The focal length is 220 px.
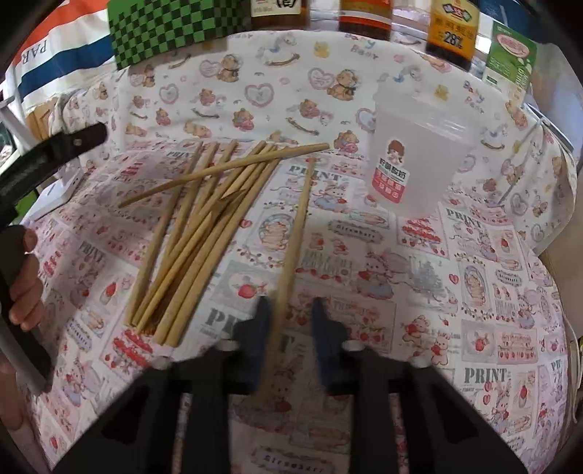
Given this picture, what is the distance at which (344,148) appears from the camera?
0.810ft

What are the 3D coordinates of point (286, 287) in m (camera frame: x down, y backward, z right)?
(0.026, -0.140, -0.002)

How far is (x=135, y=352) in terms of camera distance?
0.106 meters

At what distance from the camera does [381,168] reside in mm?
168

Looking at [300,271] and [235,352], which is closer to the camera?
[235,352]

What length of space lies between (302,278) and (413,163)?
11.8cm

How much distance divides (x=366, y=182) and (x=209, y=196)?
0.496 feet

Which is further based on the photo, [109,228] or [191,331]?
[109,228]

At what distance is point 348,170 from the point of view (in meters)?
0.226

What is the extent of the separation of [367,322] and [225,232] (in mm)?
119

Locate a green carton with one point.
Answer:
(510,55)

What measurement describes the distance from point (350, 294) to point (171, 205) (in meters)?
0.172

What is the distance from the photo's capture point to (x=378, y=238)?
16.7 centimetres

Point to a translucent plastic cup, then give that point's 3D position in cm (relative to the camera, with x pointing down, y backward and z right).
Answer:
(415, 150), at (-6.9, -13.1, 9.0)

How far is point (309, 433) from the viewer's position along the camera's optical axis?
0.086 meters

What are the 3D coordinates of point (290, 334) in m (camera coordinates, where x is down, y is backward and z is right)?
(0.051, -0.121, 0.000)

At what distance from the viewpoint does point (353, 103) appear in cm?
19.9

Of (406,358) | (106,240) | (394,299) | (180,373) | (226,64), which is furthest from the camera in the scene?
(226,64)

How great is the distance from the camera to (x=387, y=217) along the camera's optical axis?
0.601 ft
